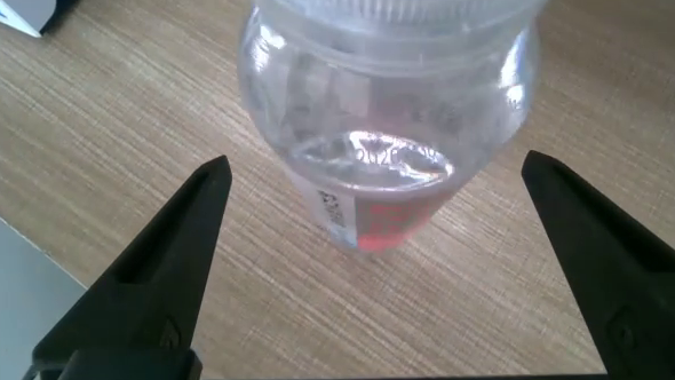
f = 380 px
[request] At what distance from the camera does the point at (230, 80) appear in inches?
[reply] Approximately 9.4 in.
[request] Relative to the camera, is the point at (184, 252) farther off than the point at (611, 34)?
[reply] no
[request] Where along the depth axis is the point at (153, 329), counting from the camera in inches?
[reply] Depth: 2.8 in.
[request] Find the distance between the point at (510, 342) and the camera. Use inches.
[reply] Approximately 7.2 in.
[request] Quick one: depth of the point at (30, 128) in inches?
[reply] 9.4 in.
[request] Estimate how far from the lens the point at (187, 164) is. Use inches.
[reply] The depth is 8.9 in.
